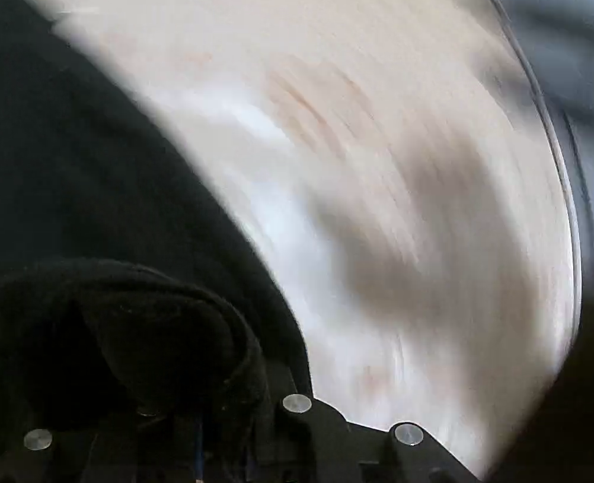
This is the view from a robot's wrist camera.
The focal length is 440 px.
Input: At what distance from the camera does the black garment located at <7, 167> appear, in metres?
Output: 0.133 metres
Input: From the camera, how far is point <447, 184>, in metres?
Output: 0.220 metres
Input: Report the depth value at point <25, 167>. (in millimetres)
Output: 136 millimetres
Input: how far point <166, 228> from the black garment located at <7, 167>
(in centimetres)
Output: 6.5 centimetres
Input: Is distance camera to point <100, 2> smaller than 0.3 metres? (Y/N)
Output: Y
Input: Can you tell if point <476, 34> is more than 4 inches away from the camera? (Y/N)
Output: Y
